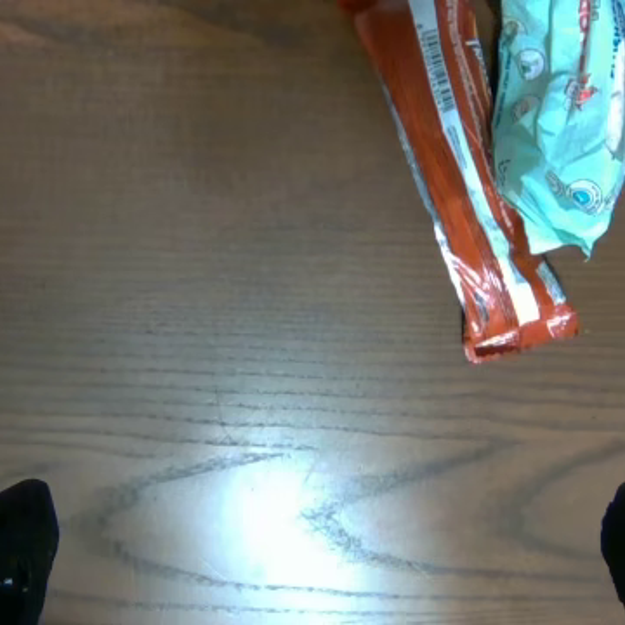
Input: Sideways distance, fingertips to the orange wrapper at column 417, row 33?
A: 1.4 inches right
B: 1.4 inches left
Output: A
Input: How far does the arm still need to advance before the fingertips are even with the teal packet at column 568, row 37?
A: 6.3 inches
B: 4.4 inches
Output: A
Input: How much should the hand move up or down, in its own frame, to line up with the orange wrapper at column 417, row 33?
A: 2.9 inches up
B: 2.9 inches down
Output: A
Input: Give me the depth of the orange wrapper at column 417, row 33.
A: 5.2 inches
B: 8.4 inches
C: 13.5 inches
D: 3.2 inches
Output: B
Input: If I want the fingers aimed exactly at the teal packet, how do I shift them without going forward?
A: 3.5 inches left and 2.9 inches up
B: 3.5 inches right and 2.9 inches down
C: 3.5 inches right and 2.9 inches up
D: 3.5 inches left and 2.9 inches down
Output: C
